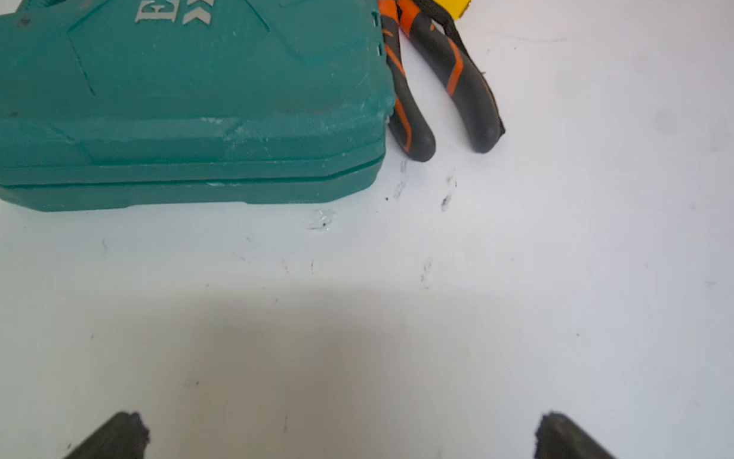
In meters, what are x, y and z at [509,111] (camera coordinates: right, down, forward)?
(0.085, -0.067, 0.244)

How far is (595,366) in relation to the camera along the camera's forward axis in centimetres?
17.8

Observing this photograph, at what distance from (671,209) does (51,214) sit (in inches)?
12.46

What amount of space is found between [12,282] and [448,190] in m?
0.211

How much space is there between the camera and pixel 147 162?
0.160m

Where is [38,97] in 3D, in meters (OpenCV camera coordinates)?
(-0.133, -0.050, 0.151)

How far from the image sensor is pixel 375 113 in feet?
0.538

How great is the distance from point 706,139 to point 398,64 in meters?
0.187

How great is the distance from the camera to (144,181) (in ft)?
0.558

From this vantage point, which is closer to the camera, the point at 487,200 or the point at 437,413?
the point at 437,413

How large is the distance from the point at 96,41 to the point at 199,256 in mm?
101

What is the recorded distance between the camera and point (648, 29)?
0.968ft

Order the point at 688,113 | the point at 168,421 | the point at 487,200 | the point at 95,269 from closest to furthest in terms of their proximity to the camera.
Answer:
the point at 168,421 → the point at 95,269 → the point at 487,200 → the point at 688,113

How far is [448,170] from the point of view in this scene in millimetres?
219

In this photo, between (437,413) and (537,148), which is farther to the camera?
(537,148)

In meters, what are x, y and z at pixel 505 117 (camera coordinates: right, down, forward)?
(0.082, -0.063, 0.241)

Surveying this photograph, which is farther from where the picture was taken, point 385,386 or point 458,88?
point 458,88

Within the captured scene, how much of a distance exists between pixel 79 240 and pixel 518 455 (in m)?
0.210

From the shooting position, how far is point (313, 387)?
164mm

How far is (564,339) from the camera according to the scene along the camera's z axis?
0.599 ft

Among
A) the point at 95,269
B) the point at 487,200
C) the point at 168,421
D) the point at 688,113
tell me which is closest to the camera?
the point at 168,421

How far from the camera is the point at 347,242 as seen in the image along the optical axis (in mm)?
195

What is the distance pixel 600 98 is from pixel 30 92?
11.86 inches
